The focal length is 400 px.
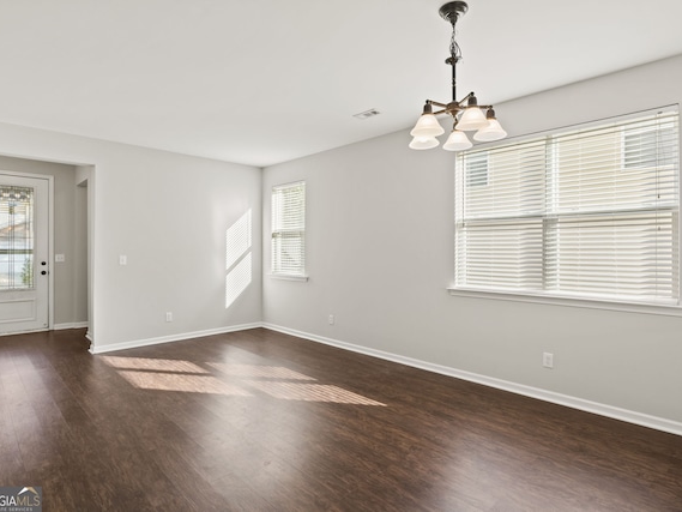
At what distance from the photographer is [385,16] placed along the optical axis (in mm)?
2296

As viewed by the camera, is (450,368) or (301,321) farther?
(301,321)

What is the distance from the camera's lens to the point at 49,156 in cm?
459

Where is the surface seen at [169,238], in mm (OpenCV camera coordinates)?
(-2318, -243, 5497)

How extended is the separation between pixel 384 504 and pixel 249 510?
66cm

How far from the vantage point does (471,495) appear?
2071mm

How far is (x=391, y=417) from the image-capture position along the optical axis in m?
3.03

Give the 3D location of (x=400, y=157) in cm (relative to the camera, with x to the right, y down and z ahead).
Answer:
(66, -109, 443)

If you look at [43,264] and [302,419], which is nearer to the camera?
[302,419]

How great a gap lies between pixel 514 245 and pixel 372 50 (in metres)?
2.05

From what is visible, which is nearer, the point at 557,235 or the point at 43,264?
the point at 557,235

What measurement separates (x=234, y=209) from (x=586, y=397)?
16.5 feet

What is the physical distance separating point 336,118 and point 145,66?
5.77 ft

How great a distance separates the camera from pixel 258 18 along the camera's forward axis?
2.34 m

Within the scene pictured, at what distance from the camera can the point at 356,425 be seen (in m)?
2.91

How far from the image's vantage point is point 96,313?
494 centimetres

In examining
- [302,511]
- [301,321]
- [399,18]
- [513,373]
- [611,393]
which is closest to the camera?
[302,511]

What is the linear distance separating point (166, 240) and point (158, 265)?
0.35 metres

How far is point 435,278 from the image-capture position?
4.13 metres

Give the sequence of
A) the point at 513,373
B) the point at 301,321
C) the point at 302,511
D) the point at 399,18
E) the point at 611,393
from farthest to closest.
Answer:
the point at 301,321
the point at 513,373
the point at 611,393
the point at 399,18
the point at 302,511

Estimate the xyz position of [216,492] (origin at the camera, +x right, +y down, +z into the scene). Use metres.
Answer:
(-0.65, 1.23, 2.12)

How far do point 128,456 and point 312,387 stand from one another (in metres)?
1.59

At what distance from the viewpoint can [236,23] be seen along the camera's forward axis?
2.40m
